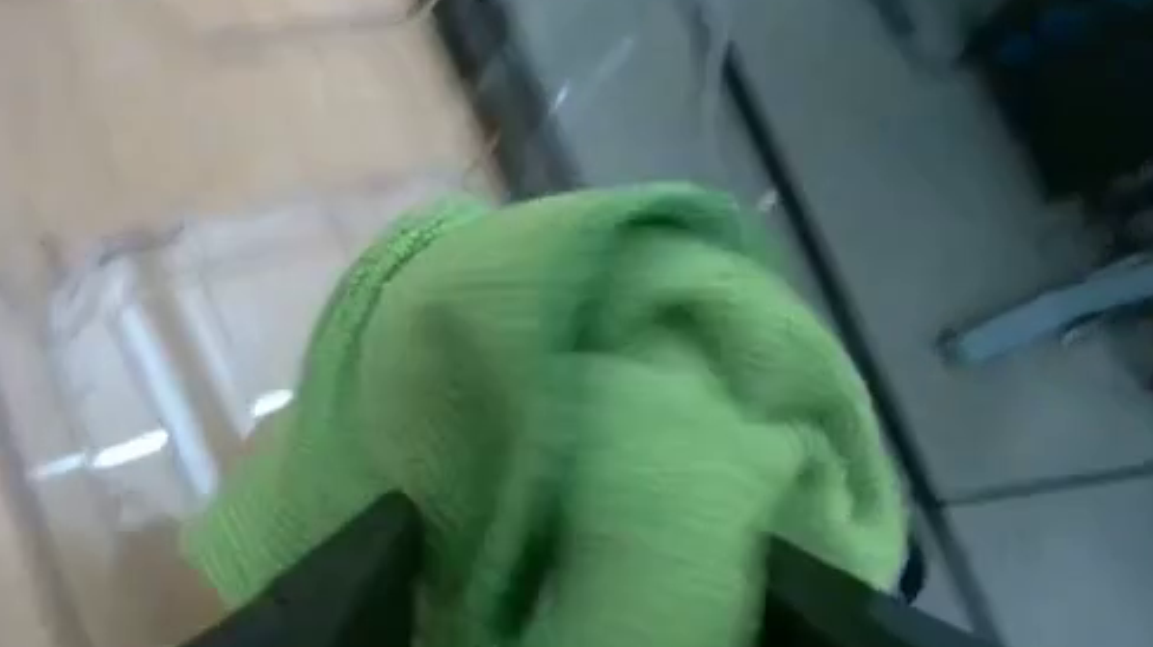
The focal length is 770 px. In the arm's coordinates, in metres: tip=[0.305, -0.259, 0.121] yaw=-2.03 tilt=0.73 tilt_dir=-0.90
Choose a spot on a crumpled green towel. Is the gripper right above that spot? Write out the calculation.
Crumpled green towel: pixel (606, 414)
Going straight down, the gripper lands at: (543, 525)
Gap right in the picture: about -0.008 m (measured parallel to the ground, though from here the point appears right of the landing spot)
Gap up in the picture: about 0.007 m
Picture right, in the arm's axes = (cos(yaw), sin(yaw)) = (cos(-2.03), sin(-2.03)) = (-0.443, -0.896)
Picture up, in the arm's axes = (-sin(yaw), cos(yaw)) = (0.896, -0.443)
Move = gap right * picture right + gap up * picture up = -0.008 * (-0.443, -0.896) + 0.007 * (0.896, -0.443) = (0.010, 0.004) m
New position = tip + move = (0.305, -0.259) + (0.010, 0.004) = (0.315, -0.255) m
Distance to move = sqrt(0.010^2 + 0.004^2) = 0.011 m
Lined up (within 0.02 m)? 0.011 < 0.02, so yes
